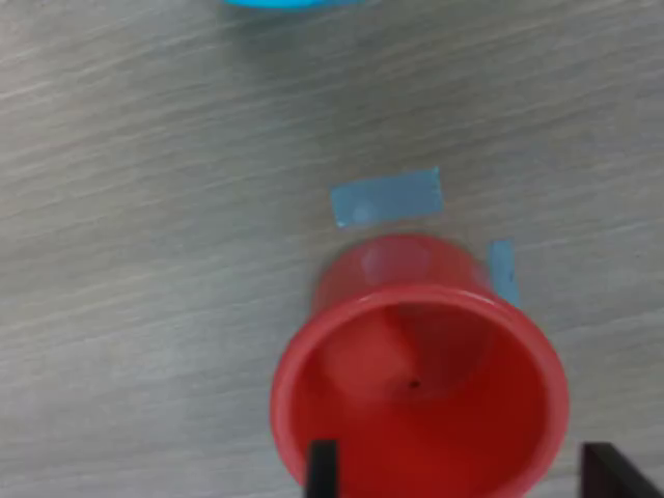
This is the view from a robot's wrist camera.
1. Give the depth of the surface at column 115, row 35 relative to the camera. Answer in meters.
0.236
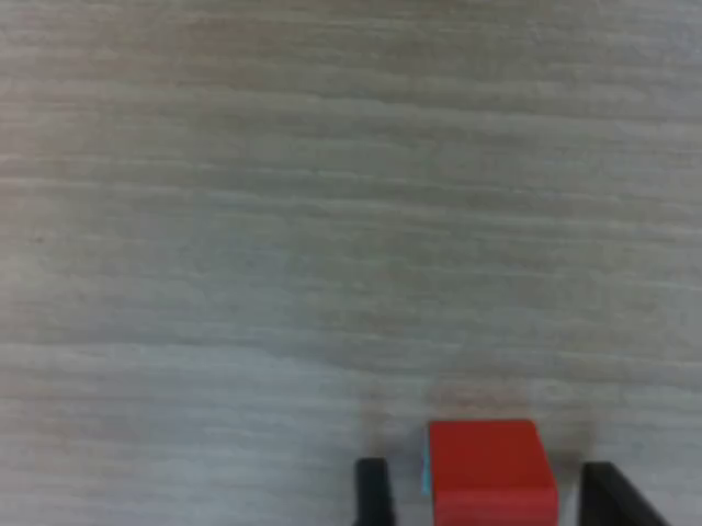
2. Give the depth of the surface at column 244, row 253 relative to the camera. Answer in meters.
0.152
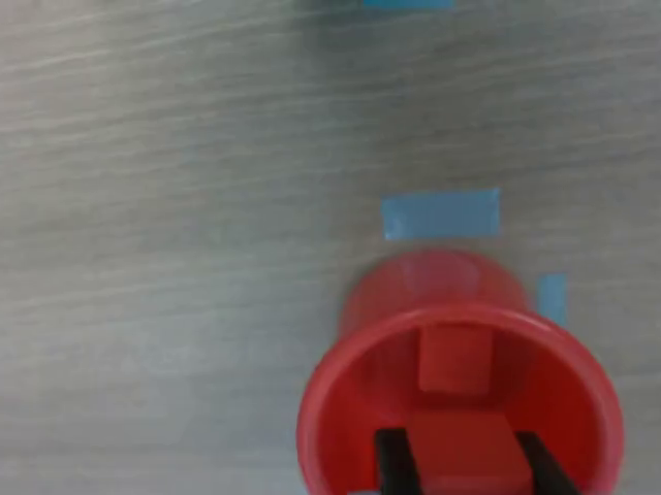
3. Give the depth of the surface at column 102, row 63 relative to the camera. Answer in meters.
0.234
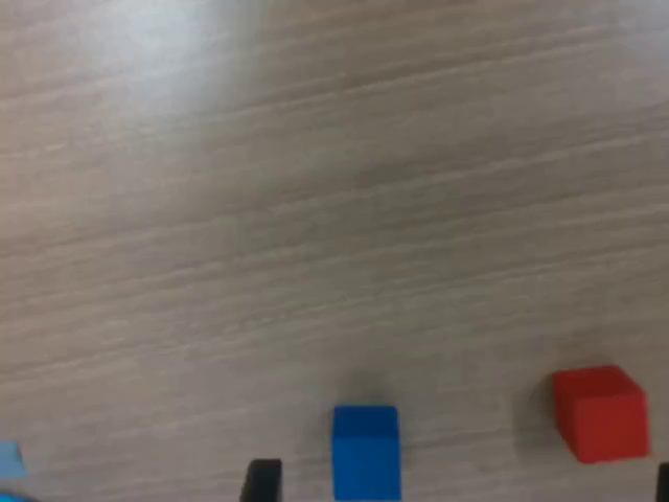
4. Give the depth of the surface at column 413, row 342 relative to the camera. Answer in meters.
0.251
